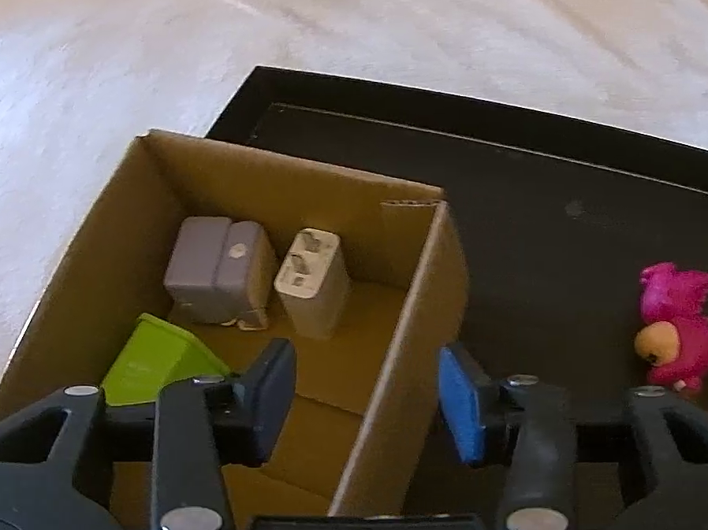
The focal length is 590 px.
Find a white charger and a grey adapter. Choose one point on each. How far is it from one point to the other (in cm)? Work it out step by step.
White charger: at (311, 295), depth ≈ 23.9 cm
Grey adapter: at (214, 272), depth ≈ 25.4 cm
Difference across the image ≈ 4.5 cm
Depth difference = 25.4 - 23.9 = 1.5 cm
Straight-line distance = sqrt(difference across the image^2 + depth difference^2) = sqrt(4.5^2 + 1.5^2) = 4.7 cm
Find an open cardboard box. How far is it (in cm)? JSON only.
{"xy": [428, 276], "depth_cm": 19.4}
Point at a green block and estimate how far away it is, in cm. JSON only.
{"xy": [157, 363], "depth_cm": 23.2}
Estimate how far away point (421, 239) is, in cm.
23.1
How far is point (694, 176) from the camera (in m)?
0.275
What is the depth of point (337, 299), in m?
0.263
